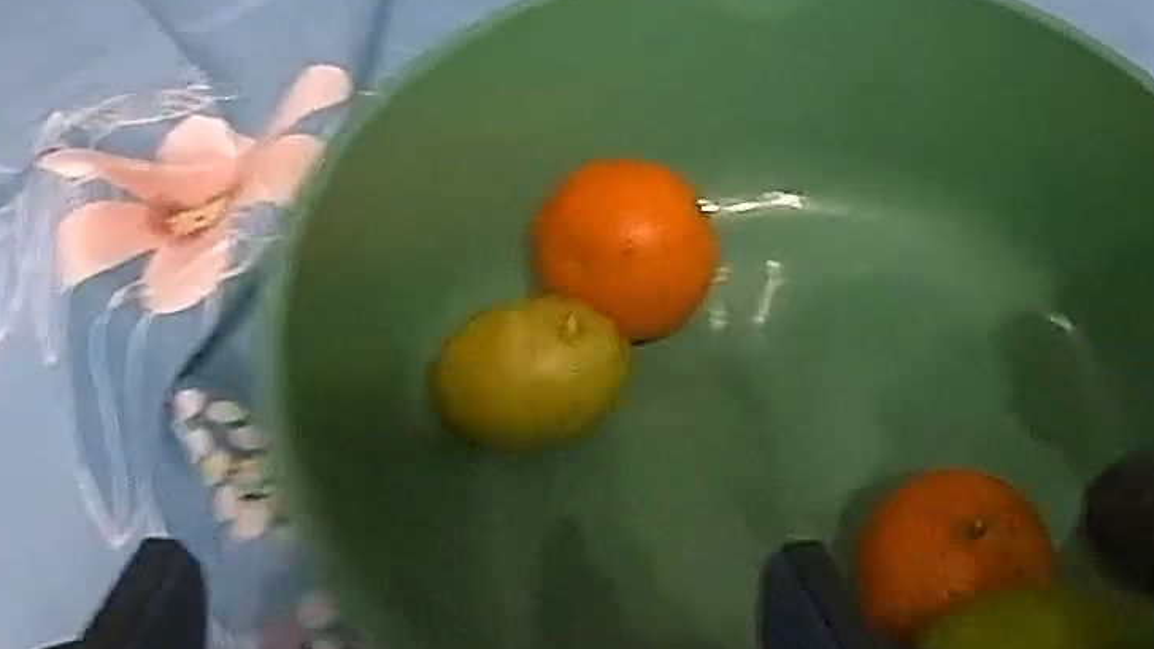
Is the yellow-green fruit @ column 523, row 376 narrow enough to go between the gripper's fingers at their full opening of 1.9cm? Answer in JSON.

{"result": false}

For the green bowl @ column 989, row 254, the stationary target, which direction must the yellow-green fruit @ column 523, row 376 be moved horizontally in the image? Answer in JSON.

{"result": "right"}

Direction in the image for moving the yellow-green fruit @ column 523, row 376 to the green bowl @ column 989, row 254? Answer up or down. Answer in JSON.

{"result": "up"}

